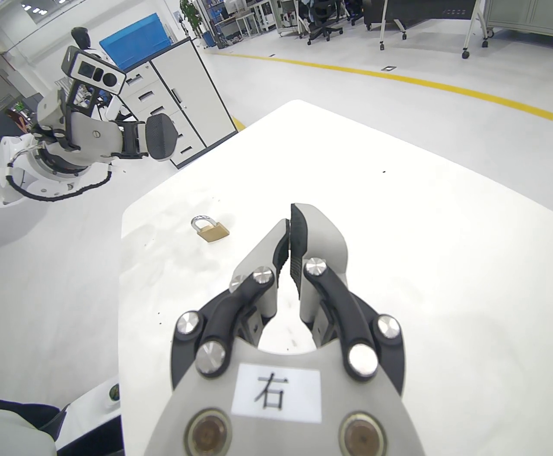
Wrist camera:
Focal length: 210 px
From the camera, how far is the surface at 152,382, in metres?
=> Approximately 0.262 m.
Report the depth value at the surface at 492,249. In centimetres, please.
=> Approximately 21.2 cm.
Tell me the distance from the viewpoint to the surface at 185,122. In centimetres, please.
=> Approximately 194.0 cm.
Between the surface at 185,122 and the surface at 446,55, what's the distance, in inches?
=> Approximately 107.1 in.
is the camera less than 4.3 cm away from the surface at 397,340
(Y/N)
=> N.
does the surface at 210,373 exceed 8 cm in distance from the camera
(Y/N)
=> N.
